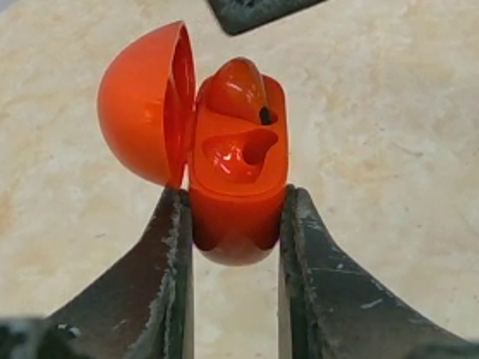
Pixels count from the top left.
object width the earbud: 0.5 inches.
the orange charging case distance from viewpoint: 4.9 inches.
